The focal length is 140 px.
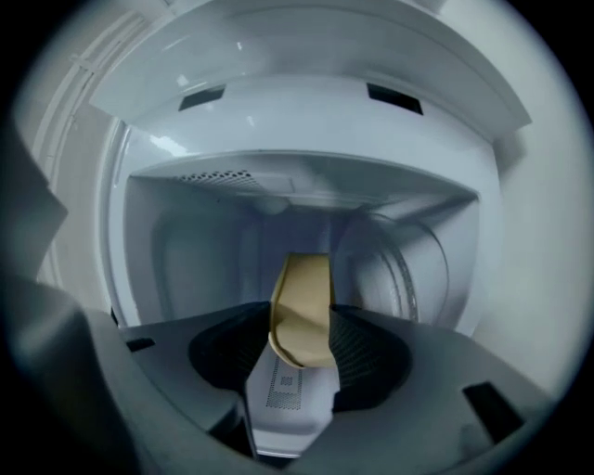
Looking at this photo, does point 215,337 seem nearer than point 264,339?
Yes

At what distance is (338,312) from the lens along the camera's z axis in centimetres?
8.1

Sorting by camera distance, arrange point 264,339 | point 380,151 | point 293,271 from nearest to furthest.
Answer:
point 380,151 → point 264,339 → point 293,271

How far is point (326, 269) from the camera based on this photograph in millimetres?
117

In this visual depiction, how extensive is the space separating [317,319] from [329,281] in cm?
3.1

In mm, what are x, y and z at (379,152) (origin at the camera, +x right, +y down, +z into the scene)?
(31, -32, 45)

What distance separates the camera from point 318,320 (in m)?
0.095

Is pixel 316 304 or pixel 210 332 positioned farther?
pixel 316 304

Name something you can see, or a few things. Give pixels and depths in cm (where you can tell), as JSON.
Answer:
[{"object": "microwave", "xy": [279, 199]}, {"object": "tan food container", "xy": [303, 314], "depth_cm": 9.6}]

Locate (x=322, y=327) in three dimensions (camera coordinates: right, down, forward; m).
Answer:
(0.019, 0.068, 0.093)

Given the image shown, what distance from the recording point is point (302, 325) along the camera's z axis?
0.094 meters

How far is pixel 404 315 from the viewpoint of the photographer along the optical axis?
109 millimetres

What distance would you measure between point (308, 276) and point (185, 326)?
9.1 centimetres

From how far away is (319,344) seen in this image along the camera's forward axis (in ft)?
0.294

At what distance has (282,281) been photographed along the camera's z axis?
0.111 meters

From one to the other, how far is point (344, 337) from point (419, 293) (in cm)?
8.6

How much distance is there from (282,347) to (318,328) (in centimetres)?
3.1

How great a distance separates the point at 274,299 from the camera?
10.1 cm
